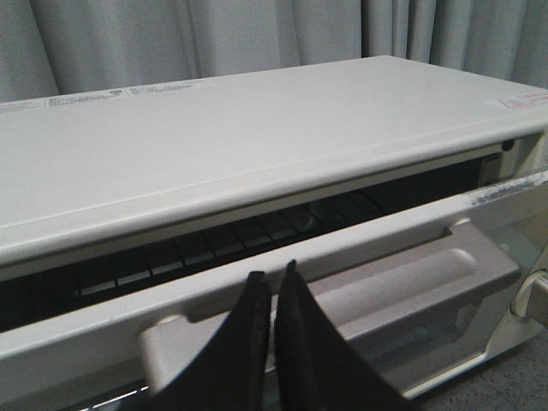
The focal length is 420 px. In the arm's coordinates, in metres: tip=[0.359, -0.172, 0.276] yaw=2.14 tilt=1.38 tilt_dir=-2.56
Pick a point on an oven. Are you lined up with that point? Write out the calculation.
Oven: pixel (389, 173)
Going straight down, the gripper lands at: (273, 344)
Gap right in the image ≈ 0.054 m
Gap up in the image ≈ 0.090 m
Image right, in the arm's axes = (cos(yaw), sin(yaw)) = (cos(2.14), sin(2.14)) = (-0.539, 0.842)
Image up, in the arm's axes = (-sin(yaw), cos(yaw)) = (-0.842, -0.539)
Move = gap right · image right + gap up · image up = 0.054 · (-0.539, 0.842) + 0.090 · (-0.842, -0.539) = (-0.105, -0.003) m
New position = tip + move = (0.359, -0.172) + (-0.105, -0.003) = (0.254, -0.175) m
Length of the move = √((-0.105)² + (-0.003)²) = 0.105 m
Lined up (within 0.02 m)? 0.105 ≥ 0.02, so no
